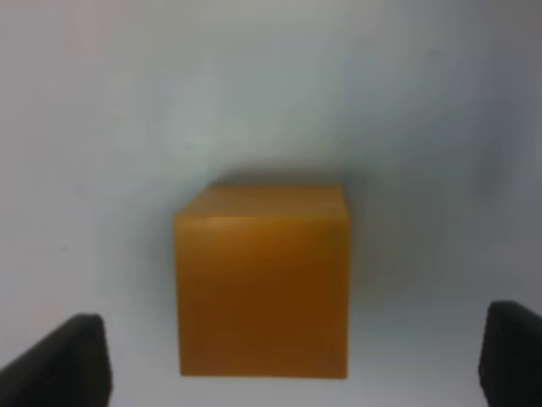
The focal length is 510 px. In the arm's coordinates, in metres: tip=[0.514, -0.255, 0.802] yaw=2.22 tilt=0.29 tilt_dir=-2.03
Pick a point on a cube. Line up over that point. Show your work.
Cube: pixel (263, 281)
Spot straight below the gripper: (283, 332)
Error right in the image ≈ -0.005 m
Error up in the image ≈ 0.013 m
Image right, in the arm's axes = (cos(yaw), sin(yaw)) = (cos(2.22), sin(2.22)) = (-0.605, 0.797)
Image up, in the arm's axes = (-sin(yaw), cos(yaw)) = (-0.797, -0.605)
Move = error right × image right + error up × image up = -0.005 × (-0.605, 0.797) + 0.013 × (-0.797, -0.605) = (-0.007, -0.012) m
Target = tip + move = (0.514, -0.255) + (-0.007, -0.012) = (0.507, -0.267) m
Distance to move = √((-0.007)² + (-0.012)²) = 0.014 m
Lined up already (within 0.02 m)? 0.014 < 0.02, so yes
